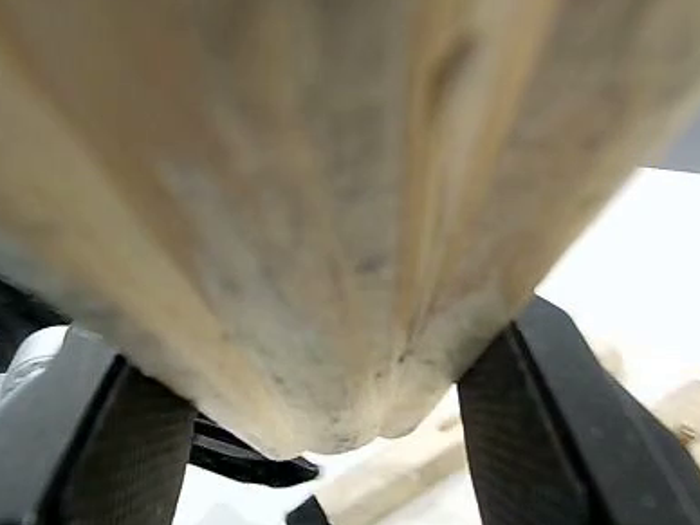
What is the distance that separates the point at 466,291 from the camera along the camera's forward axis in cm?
6.3

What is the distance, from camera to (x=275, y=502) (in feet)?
1.285

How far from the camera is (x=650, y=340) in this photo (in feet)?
1.245

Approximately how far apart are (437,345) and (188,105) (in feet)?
0.150

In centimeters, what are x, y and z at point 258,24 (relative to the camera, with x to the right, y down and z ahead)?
(-0.6, -1.6, 3.5)

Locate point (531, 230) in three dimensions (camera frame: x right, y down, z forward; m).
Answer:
(0.019, -0.003, 0.057)

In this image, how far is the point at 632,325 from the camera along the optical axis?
399mm

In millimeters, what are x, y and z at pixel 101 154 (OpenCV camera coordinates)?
(-19, -8, 42)

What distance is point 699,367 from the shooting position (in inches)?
13.57

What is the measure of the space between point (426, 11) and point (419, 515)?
1.122 ft

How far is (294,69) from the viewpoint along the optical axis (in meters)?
0.038

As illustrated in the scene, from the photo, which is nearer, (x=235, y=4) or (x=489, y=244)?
(x=235, y=4)

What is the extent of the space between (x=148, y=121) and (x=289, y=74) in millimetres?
11

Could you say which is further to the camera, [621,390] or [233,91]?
[621,390]

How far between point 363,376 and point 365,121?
4.0cm

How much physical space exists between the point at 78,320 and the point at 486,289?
0.148ft

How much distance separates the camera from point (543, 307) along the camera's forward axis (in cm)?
7.5

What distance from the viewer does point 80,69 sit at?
3.6cm

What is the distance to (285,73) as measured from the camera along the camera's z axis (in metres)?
0.038

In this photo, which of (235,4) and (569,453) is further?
(569,453)

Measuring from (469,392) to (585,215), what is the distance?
37 mm
